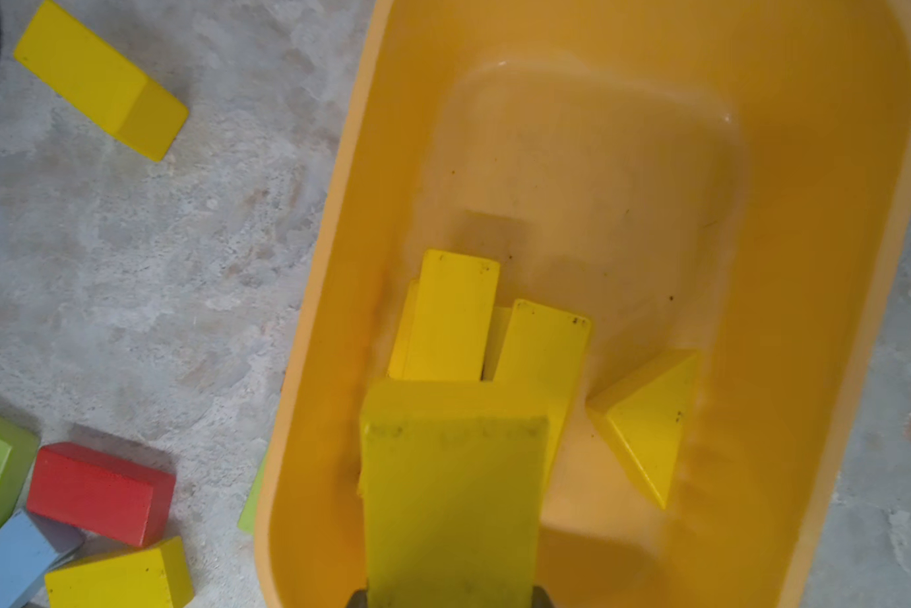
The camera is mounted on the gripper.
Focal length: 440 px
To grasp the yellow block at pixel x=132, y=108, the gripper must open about 2.9 centimeters.
